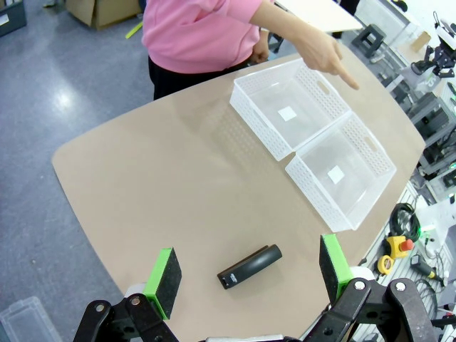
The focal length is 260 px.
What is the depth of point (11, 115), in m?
1.278
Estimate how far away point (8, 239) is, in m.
1.015
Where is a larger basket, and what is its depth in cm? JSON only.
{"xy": [317, 200], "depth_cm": 55.3}
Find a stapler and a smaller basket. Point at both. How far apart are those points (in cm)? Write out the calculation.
Stapler: at (249, 266), depth: about 43.7 cm
Smaller basket: at (249, 121), depth: about 60.2 cm
Offset across the image: about 28.8 cm
Depth offset = 60.2 - 43.7 = 16.5 cm
Total distance = sqrt(offset across the image^2 + depth offset^2) = sqrt(28.8^2 + 16.5^2) = 33.2 cm
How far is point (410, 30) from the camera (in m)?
2.632
